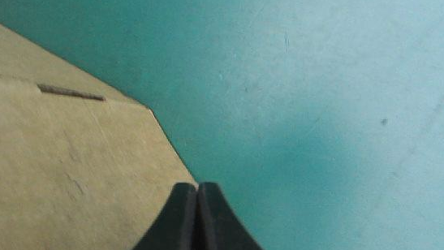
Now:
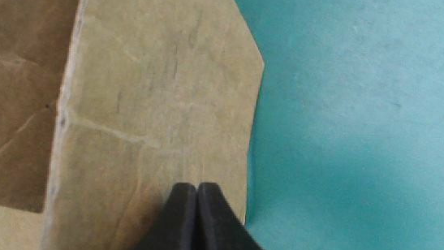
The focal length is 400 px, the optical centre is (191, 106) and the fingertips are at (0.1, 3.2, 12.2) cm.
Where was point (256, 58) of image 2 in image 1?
[141, 113]
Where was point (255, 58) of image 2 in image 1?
[139, 114]
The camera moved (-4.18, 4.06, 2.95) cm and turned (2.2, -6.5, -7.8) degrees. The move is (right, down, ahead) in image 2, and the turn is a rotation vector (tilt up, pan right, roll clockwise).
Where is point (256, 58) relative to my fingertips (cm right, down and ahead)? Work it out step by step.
In image 1: (141, 113)
Lens distortion: small
Without the rotation = (141, 113) rotated by (-2.2, 6.5, 7.8) degrees = (185, 124)
Parallax in x = 185 - 256 = -71 px
Pixels from centre = 185 - 191 = -6 px
Depth = (focal length * move right - pixels from centre * move ahead) / parallax = (400 * (-4.18) - (-6) * 2.95) / (-71) = (-1672 - (-17.7)) / (-71) = -1654.3 / (-71) = 23.3 cm
Right of the camera = (x - centre x) * depth / focal length = (256 - 191) * 23.3 / 400 = 3.8 cm
Down from the camera = (y - centre y) * depth / focal length = (58 - 106) * 23.3 / 400 = -2.8 cm
From the fingertips = (right, down, depth) - fingertips = (3.8, -2.8, 23.3) - (0.1, 3.2, 12.2) = (3.7, -6.0, 11.1) cm
Between the fingers? no
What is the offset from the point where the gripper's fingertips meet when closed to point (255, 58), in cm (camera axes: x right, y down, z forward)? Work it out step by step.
In image 1: (139, 114)
Lens distortion: small
Without the rotation = (139, 114) rotated by (-2.2, 6.5, 7.8) degrees = (183, 125)
Parallax in x = 183 - 255 = -72 px
Pixels from centre = 183 - 191 = -8 px
Depth = (focal length * move right - pixels from centre * move ahead) / parallax = (400 * (-4.18) - (-8) * 2.95) / (-72) = (-1672 - (-23.6)) / (-72) = -1648.4 / (-72) = 22.9 cm
Right of the camera = (x - centre x) * depth / focal length = (255 - 191) * 22.9 / 400 = 3.7 cm
Down from the camera = (y - centre y) * depth / focal length = (58 - 106) * 22.9 / 400 = -2.7 cm
From the fingertips = (right, down, depth) - fingertips = (3.7, -2.7, 22.9) - (0.1, 3.2, 12.2) = (3.6, -5.9, 10.7) cm
Between the fingers? no
